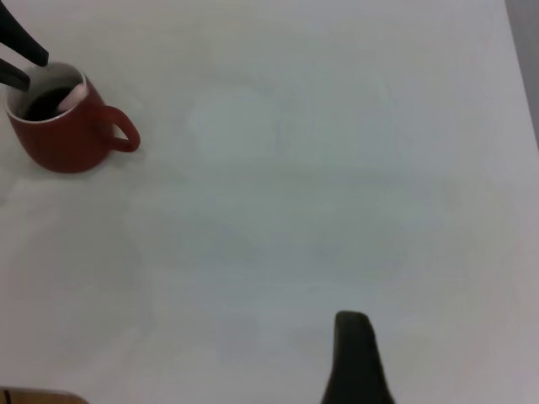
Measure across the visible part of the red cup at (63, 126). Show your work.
Actual span ≈ 10.2 cm
Opposite edges: (32, 158), (97, 93)
Span in pixels = sqrt((97 - 32)^2 + (158 - 93)^2) = 92 px
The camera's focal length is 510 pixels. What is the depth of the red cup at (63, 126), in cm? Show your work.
Depth = focal length * actual span / span in pixels = 510 * 10.2 / 92 = 56.5 cm
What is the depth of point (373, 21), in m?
0.693
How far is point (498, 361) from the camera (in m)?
0.474
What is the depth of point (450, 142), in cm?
59.5
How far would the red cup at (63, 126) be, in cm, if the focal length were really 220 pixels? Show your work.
Depth = focal length * actual span / span in pixels = 220 * 10.2 / 92 = 24.4 cm
